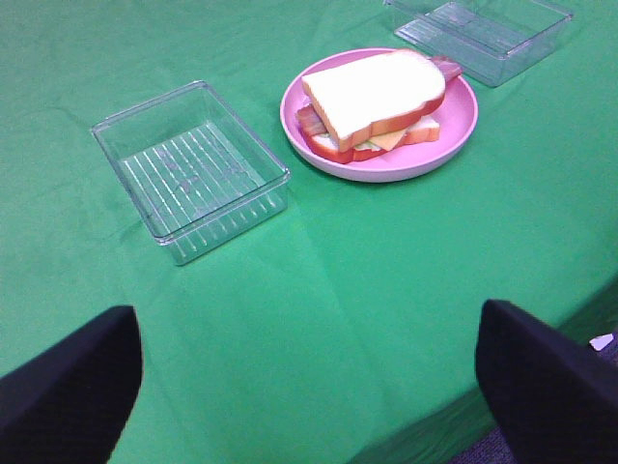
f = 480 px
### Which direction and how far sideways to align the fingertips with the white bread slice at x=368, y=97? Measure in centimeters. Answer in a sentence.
In the left-right direction, the white bread slice at x=368, y=97 is displaced from the claw by 6.9 cm right.

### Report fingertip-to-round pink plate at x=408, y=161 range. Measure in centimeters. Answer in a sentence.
Distance from the claw tips to the round pink plate is estimated at 39.9 cm.

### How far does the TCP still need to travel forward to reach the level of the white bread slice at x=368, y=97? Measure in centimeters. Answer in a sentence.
Counting only the direction the gripper points, the white bread slice at x=368, y=97 is ahead of the jaw tips by 40.3 cm.

